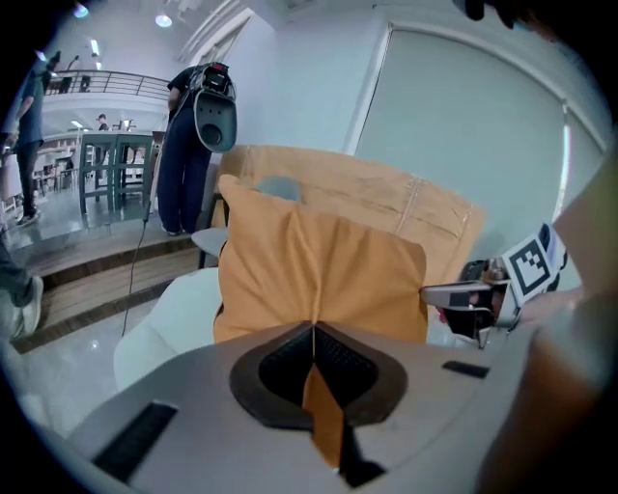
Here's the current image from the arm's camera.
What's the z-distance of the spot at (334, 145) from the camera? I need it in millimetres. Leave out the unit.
761
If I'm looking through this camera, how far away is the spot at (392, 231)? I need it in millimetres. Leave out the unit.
689
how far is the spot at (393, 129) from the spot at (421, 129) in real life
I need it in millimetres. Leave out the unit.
184
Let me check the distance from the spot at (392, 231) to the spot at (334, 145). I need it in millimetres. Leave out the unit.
601
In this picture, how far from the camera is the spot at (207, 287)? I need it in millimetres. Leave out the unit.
314
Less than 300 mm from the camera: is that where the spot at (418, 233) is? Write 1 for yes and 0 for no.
0
